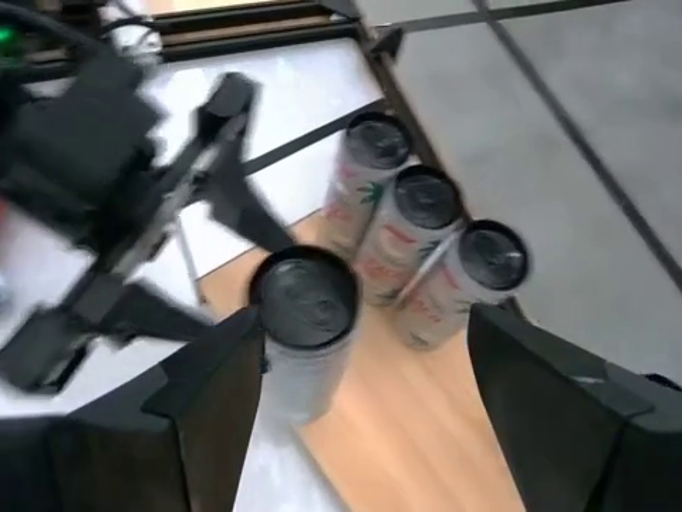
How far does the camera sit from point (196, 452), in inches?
2.5in
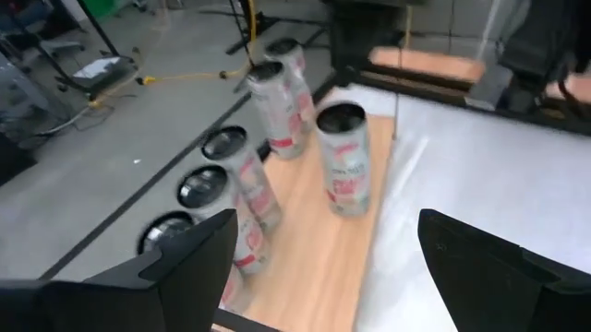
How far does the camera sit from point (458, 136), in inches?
20.8in
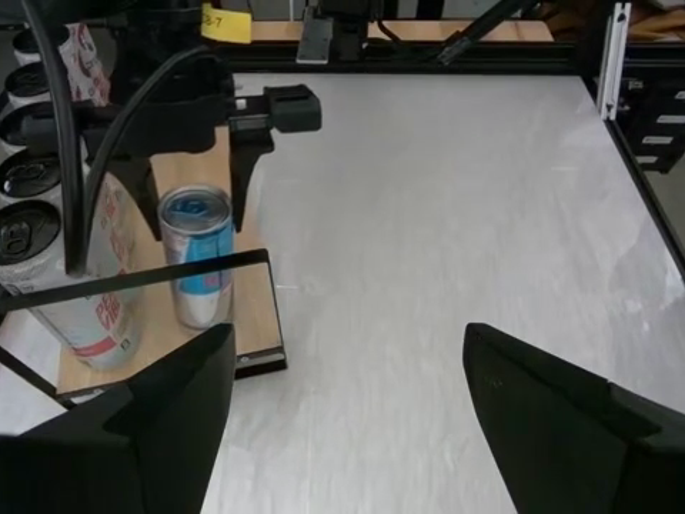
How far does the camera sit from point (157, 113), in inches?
9.5in
